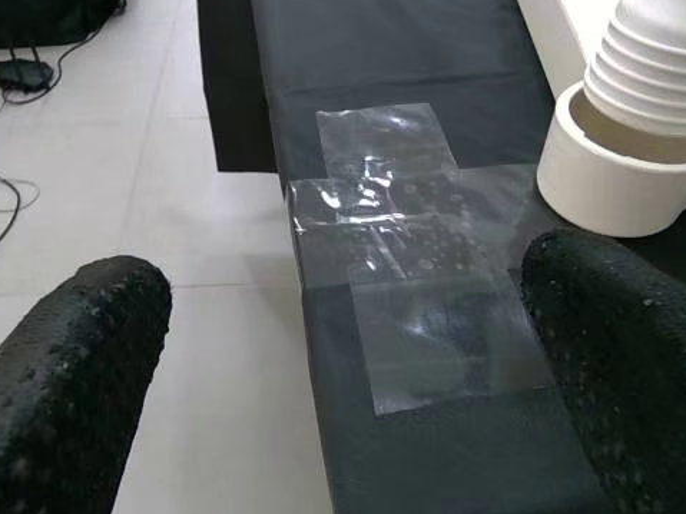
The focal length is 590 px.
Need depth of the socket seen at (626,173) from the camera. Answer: Depth: 0.215 m.
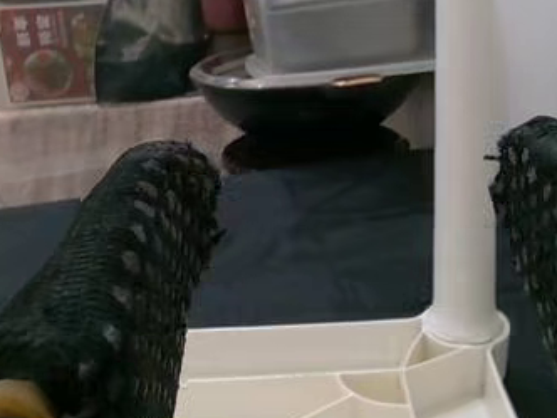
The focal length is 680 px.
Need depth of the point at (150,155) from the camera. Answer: Depth: 0.091 m.
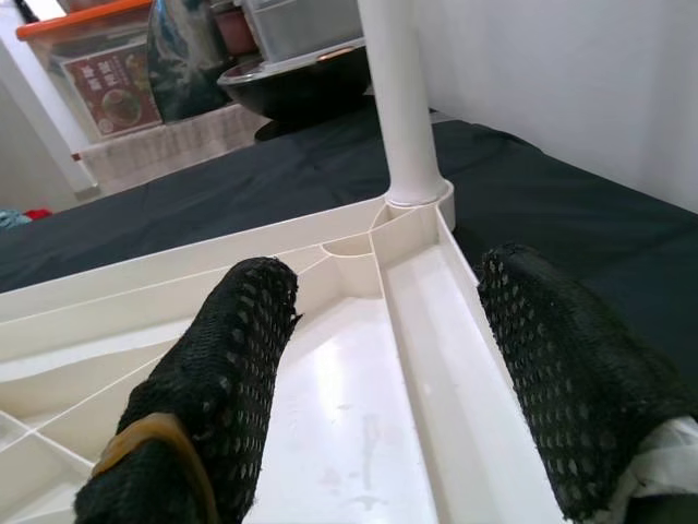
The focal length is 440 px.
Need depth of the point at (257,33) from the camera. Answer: Depth: 0.728 m.
